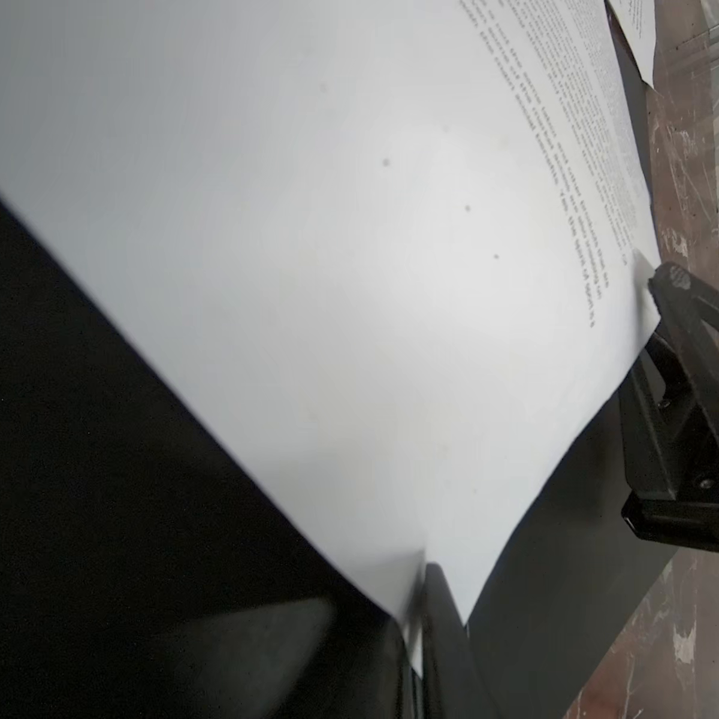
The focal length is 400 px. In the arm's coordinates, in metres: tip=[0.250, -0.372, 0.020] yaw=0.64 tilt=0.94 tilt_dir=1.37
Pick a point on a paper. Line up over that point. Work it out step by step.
Paper: at (331, 193)
Spot straight below the gripper: (401, 587)
Offset right in the picture ≈ -0.028 m
Offset up in the picture ≈ 0.077 m
Picture right, in the arm's axes = (cos(yaw), sin(yaw)) = (cos(0.64), sin(0.64)) = (0.802, 0.597)
Picture up, in the arm's axes = (-sin(yaw), cos(yaw)) = (-0.597, 0.802)
Move = offset right × picture right + offset up × picture up = -0.028 × (0.802, 0.597) + 0.077 × (-0.597, 0.802) = (-0.068, 0.045) m
Goal = tip + move = (0.250, -0.372) + (-0.068, 0.045) = (0.182, -0.327) m
Distance to move = √((-0.068)² + 0.045²) = 0.082 m
Lined up to begin with (within 0.02 m)? 0.082 ≥ 0.02, so no
